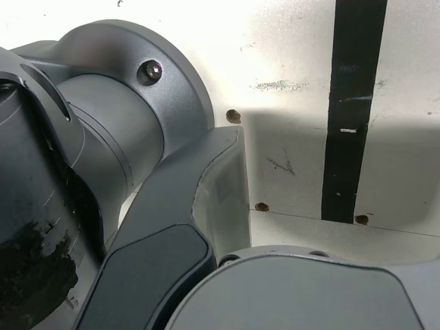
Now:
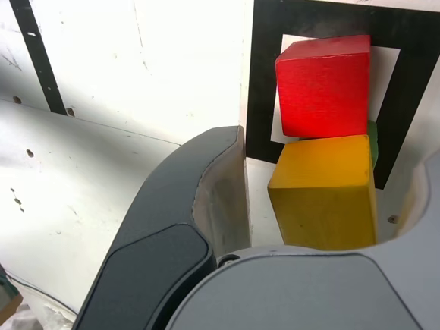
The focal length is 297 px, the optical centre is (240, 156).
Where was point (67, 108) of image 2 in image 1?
[357, 216]
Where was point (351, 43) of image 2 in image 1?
out of view
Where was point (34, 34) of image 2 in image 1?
[354, 130]
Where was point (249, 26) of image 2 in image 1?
out of view
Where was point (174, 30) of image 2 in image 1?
out of view
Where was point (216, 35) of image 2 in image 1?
out of view
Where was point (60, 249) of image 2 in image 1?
out of view
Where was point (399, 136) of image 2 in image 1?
out of view
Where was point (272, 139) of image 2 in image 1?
out of view
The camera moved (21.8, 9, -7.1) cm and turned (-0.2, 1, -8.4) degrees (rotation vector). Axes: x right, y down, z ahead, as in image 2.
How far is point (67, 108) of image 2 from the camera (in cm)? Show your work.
In image 1: (357, 216)
Lens distortion: small
Corrected for the turn = (357, 216) rotated by (0.2, -1, 8.4) degrees = (341, 230)
Disparity in x = 341 - 67 = 274 px
Pixels from centre = 341 - 240 = 101 px
Depth = (focal length × move right - pixels from centre × move ahead) / disparity = (297 × 21.8 - 101 × (-7.1)) / 274 = (6474.6 - (-717.1)) / 274 = 7191.7 / 274 = 26.2 cm
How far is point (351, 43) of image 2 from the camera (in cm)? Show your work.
In image 1: out of view, so can't triangulate
Depth by eye ≈ 13.7 cm
